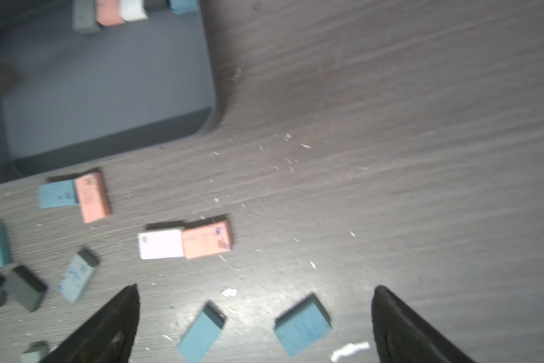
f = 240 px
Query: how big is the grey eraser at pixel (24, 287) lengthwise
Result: 0.047 m
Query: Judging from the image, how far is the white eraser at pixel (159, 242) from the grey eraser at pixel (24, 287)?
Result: 0.172 m
